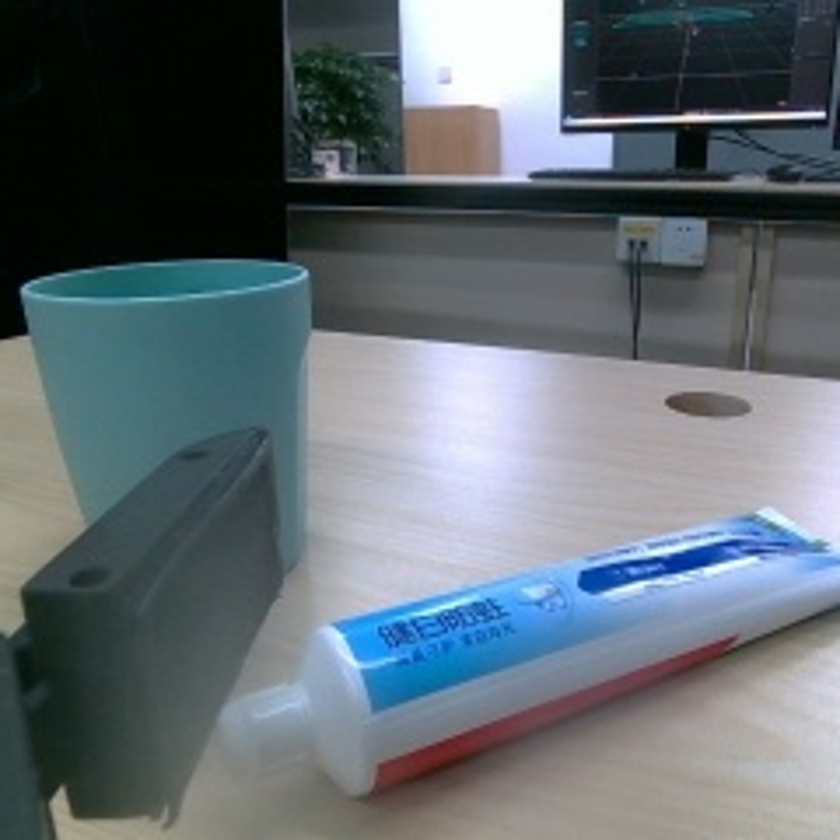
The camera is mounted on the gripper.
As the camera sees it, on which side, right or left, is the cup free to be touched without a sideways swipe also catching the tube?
left

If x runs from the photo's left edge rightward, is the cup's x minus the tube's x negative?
yes

